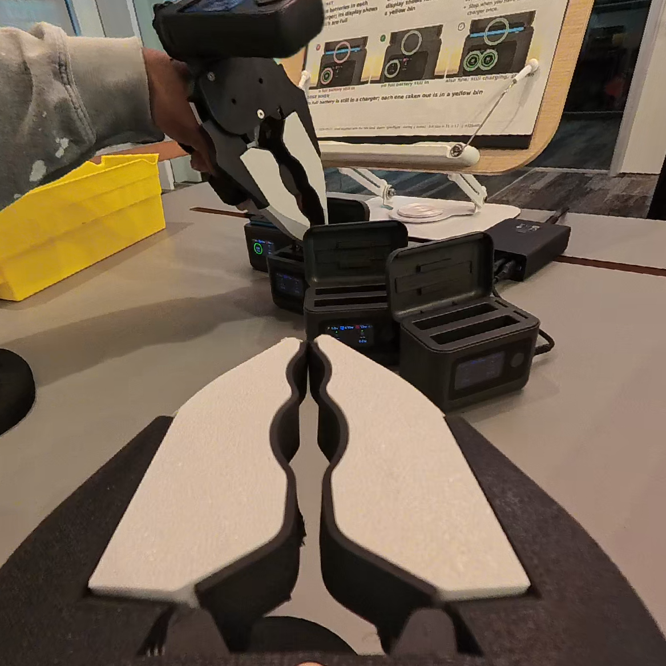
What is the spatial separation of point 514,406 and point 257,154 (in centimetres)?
25.5

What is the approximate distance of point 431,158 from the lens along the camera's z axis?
48.3cm

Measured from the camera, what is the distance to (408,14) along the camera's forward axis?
20.16 inches

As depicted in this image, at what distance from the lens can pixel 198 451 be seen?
84 mm

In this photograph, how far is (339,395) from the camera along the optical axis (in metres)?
0.101

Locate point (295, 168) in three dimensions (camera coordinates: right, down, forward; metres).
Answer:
(-0.031, -0.131, 0.387)

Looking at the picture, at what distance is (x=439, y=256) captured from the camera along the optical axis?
30.5cm

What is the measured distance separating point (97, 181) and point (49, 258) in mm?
115

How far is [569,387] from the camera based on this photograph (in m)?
0.303

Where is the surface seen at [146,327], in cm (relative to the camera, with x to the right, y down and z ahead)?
(-17.4, -0.2, 42.2)

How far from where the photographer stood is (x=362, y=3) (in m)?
0.542

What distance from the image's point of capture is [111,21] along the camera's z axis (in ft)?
12.748

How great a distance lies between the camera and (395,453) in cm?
8.5

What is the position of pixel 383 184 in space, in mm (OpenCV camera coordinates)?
(71, -207, 684)
